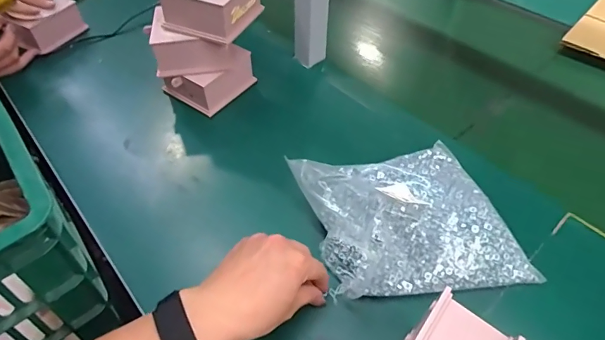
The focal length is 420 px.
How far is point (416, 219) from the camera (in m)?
0.433
